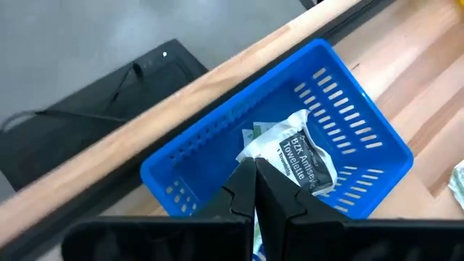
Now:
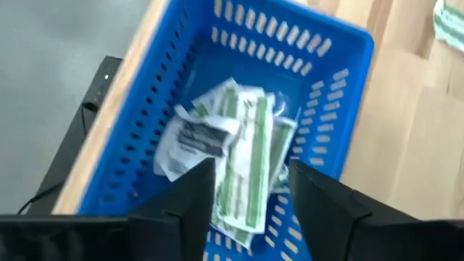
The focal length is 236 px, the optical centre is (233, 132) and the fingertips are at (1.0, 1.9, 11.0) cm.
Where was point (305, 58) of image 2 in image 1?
[354, 144]
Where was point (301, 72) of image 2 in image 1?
[343, 150]
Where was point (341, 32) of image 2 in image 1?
[394, 143]
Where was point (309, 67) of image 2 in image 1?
[353, 151]
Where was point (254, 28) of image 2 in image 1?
[333, 102]
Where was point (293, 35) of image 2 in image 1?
[357, 124]
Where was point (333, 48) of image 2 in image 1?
[380, 149]
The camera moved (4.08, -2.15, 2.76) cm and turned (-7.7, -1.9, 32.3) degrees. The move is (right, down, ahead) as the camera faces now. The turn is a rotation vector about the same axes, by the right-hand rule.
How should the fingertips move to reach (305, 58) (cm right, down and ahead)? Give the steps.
In image 1: (354, 144)
Lens distortion: small
Corrected for the turn = (354, 144) rotated by (7.7, 1.9, -32.3) degrees = (345, 42)
Disparity in x = 345 - 305 = 40 px
Pixels from centre = 345 - 233 = 112 px
Depth = (focal length * move right - pixels from centre * move ahead) / disparity = (236 * 4.08 - 112 * 2.76) / 40 = (962.88 - 309.12) / 40 = 653.76 / 40 = 16.3 cm
Right of the camera = (x - centre x) * depth / focal length = (305 - 233) * 16.3 / 236 = 5.0 cm
Down from the camera = (y - centre y) * depth / focal length = (58 - 132) * 16.3 / 236 = -5.1 cm
Offset = (right, down, depth) - fingertips = (5.0, -5.1, 16.3) - (1.0, 1.9, 11.0) = (4.0, -7.0, 5.3) cm
Between the fingers? no
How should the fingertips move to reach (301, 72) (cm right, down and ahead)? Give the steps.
In image 1: (343, 150)
Lens distortion: small
Corrected for the turn = (343, 150) rotated by (7.7, 1.9, -32.3) degrees = (338, 54)
Disparity in x = 338 - 301 = 37 px
Pixels from centre = 338 - 233 = 105 px
Depth = (focal length * move right - pixels from centre * move ahead) / disparity = (236 * 4.08 - 105 * 2.76) / 37 = (962.88 - 289.8) / 37 = 673.08 / 37 = 18.2 cm
Right of the camera = (x - centre x) * depth / focal length = (301 - 233) * 18.2 / 236 = 5.2 cm
Down from the camera = (y - centre y) * depth / focal length = (72 - 132) * 18.2 / 236 = -4.6 cm
Offset = (right, down, depth) - fingertips = (5.2, -4.6, 18.2) - (1.0, 1.9, 11.0) = (4.2, -6.5, 7.2) cm
Between the fingers? no
